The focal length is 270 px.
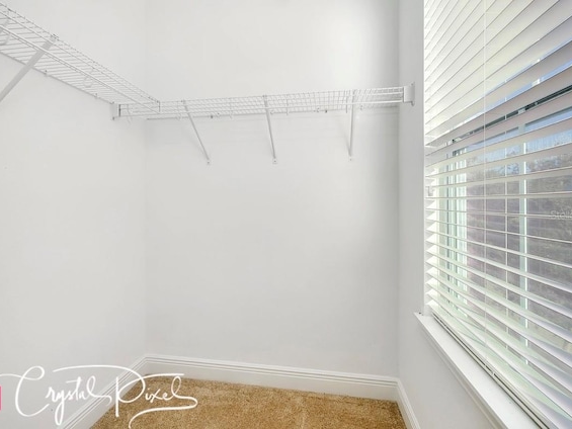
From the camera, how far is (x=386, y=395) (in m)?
1.65

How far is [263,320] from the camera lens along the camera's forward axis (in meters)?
1.77

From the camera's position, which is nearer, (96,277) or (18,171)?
(18,171)

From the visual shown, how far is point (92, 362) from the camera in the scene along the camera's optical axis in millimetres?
1442

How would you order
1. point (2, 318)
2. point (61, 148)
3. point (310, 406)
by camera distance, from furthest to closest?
1. point (310, 406)
2. point (61, 148)
3. point (2, 318)

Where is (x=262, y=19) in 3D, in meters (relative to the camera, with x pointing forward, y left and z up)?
(1.73, 0.15, 1.23)

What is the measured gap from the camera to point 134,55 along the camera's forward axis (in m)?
1.74

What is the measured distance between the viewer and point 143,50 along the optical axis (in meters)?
1.82

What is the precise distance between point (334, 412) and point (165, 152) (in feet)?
6.23

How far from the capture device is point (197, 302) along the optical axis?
1.82 meters

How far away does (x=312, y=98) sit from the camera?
1.68 m

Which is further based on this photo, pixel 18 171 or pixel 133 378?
pixel 133 378

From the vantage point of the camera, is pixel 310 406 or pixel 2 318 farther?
pixel 310 406

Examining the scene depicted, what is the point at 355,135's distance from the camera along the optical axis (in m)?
1.67

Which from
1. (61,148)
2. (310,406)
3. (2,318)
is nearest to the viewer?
(2,318)

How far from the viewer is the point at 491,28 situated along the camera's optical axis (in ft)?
2.55

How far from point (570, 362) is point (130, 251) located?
6.35 feet

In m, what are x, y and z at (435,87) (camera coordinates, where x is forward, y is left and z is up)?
(1.16, -0.62, 0.53)

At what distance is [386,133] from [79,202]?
1.72 metres

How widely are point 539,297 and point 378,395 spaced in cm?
137

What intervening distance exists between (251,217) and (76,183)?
94 cm

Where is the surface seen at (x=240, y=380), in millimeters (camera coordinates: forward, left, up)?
(1768, 298, -1078)

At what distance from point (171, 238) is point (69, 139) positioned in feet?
2.62
